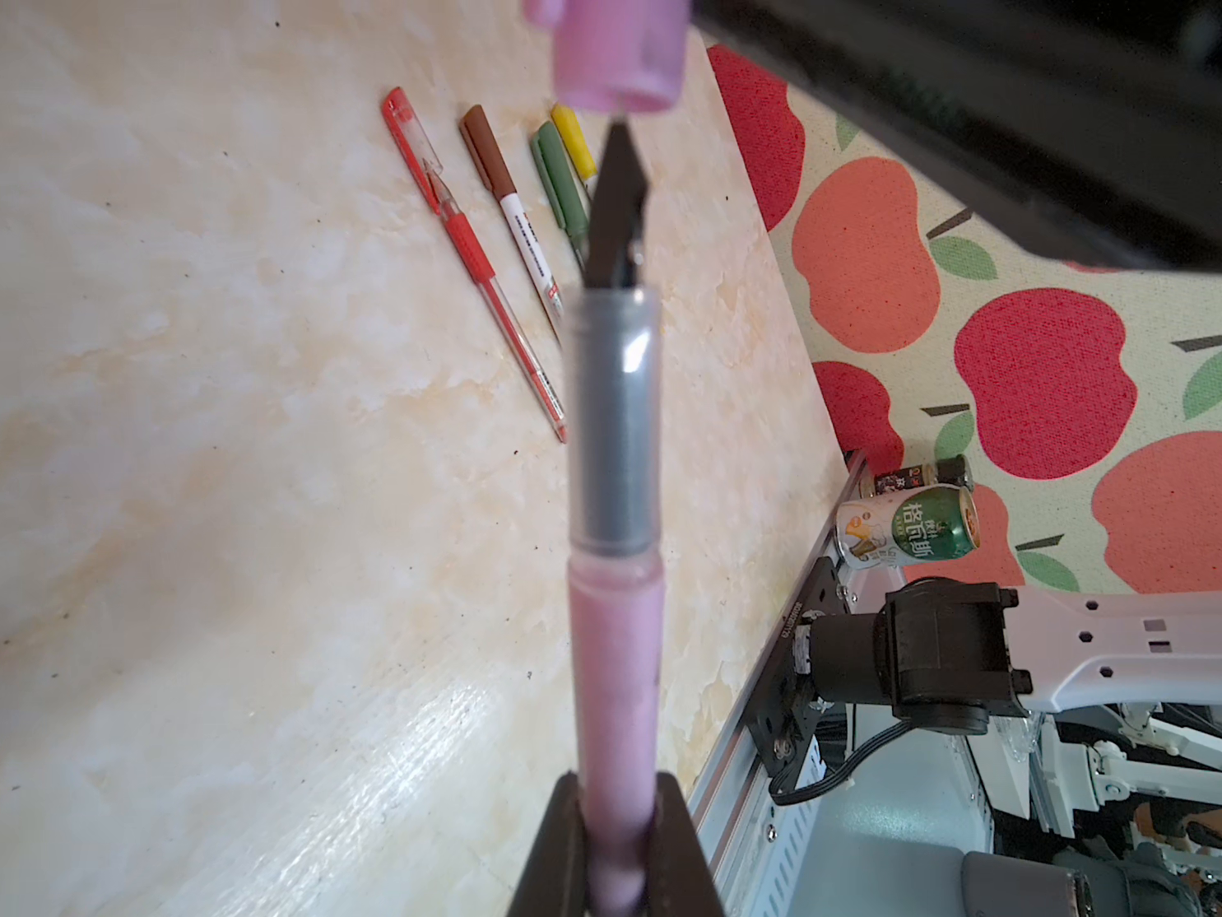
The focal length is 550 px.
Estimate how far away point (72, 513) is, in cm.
15.0
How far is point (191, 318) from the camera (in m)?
0.178
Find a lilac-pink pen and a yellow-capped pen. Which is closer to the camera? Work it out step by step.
Lilac-pink pen: at (611, 327), depth ≈ 5.5 cm
Yellow-capped pen: at (567, 132), depth ≈ 33.1 cm
Compare the depths: 5.5 < 33.1
Answer: lilac-pink pen
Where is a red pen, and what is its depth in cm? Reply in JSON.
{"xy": [402, 121], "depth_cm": 24.9}
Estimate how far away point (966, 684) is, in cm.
34.0
